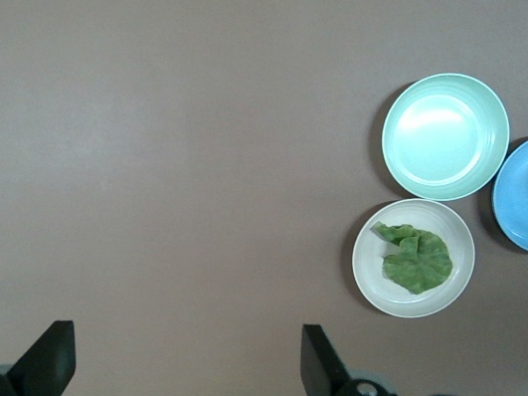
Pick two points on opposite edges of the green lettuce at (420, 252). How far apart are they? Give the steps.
Real size ≈ 10.1 cm
Edges: (382, 261), (446, 247)
Apparent size = √((446 − 382)² + (261 − 247)²) = 66 px
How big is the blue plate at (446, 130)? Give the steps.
Real size ≈ 19.6 cm
Edges: (445, 74), (445, 200)
Apparent size = 200 − 74 = 126 px
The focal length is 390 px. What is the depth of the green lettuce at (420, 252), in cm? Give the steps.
Distance = focal length × real size / apparent size = 390 × 10.1 / 66 = 59.7 cm
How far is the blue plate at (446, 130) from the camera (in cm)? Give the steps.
Distance = focal length × real size / apparent size = 390 × 19.6 / 126 = 60.7 cm
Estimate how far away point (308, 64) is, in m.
0.61
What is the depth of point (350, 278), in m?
0.65
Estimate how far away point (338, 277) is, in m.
0.65
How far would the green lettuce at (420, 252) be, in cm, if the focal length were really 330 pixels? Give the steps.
Distance = focal length × real size / apparent size = 330 × 10.1 / 66 = 50.5 cm
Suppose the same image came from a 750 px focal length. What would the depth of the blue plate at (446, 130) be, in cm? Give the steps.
Distance = focal length × real size / apparent size = 750 × 19.6 / 126 = 116.7 cm
